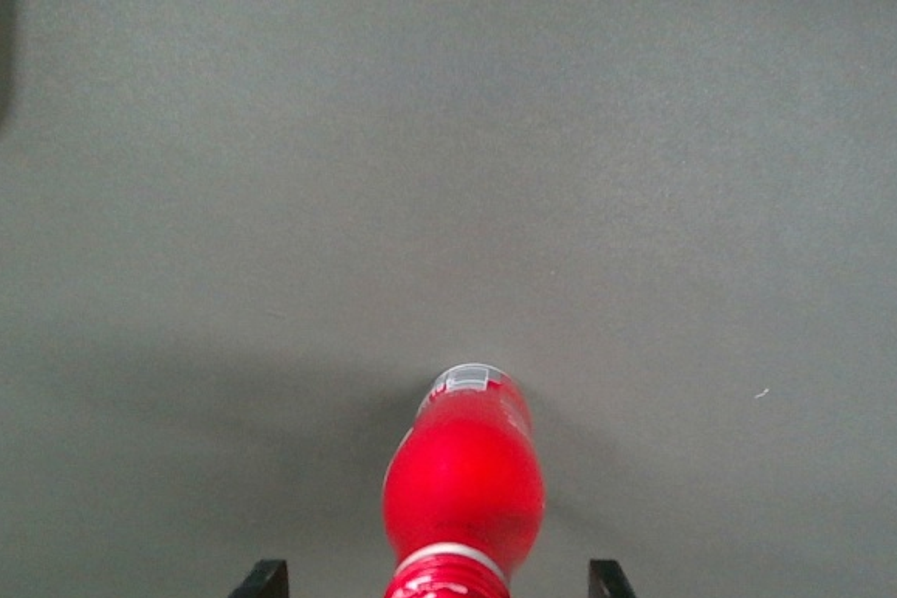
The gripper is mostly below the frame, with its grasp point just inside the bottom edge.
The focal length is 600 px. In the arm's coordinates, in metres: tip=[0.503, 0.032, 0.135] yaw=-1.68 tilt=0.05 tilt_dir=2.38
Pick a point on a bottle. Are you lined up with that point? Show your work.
Bottle: pixel (465, 482)
Going straight down, the gripper lands at: (431, 577)
Gap right in the picture ≈ 0.008 m
Gap up in the picture ≈ 0.020 m
Picture right, in the arm's axes = (cos(yaw), sin(yaw)) = (cos(-1.68), sin(-1.68)) = (-0.109, -0.994)
Picture up, in the arm's axes = (-sin(yaw), cos(yaw)) = (0.994, -0.109)
Move = gap right × picture right + gap up × picture up = 0.008 × (-0.109, -0.994) + 0.020 × (0.994, -0.109) = (0.019, -0.010) m
Goal = tip + move = (0.503, 0.032) + (0.019, -0.010) = (0.522, 0.022) m
Length of the move = √(0.019² + (-0.010)²) = 0.021 m
Lined up (within 0.02 m)? 0.021 ≥ 0.02, so no
